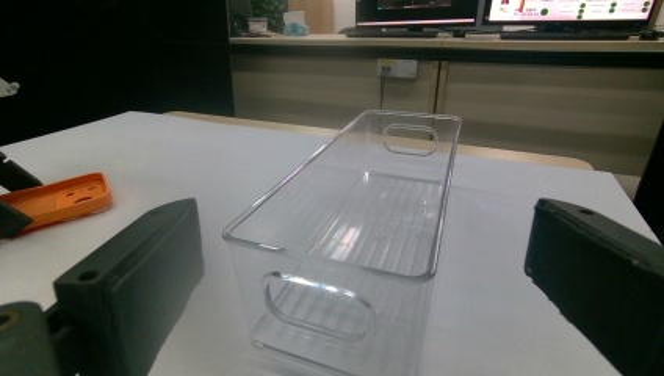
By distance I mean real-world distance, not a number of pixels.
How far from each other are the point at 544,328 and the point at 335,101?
1512mm

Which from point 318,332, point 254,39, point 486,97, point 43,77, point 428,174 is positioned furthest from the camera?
point 254,39

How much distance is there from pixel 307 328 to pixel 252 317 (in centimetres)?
3.1

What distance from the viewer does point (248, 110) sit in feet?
6.02

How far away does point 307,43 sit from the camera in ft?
4.91

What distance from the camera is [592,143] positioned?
1.32 meters

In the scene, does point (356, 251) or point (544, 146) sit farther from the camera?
point (544, 146)

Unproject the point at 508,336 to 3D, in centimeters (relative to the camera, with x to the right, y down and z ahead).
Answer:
(10.4, 8.6, 19.7)

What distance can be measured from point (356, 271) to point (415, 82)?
145.4 cm

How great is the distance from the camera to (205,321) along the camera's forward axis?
211 millimetres

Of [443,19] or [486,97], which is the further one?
[443,19]

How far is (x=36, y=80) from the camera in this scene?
90.1 centimetres

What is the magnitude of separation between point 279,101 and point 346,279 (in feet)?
5.53

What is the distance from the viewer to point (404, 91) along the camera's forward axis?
149.5 cm

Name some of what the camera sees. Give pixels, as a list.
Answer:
- clear plastic bin (353, 235)

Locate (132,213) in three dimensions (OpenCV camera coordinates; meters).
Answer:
(-0.192, 0.024, 0.327)

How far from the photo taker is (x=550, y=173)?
392 millimetres

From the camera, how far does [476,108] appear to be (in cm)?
142.9
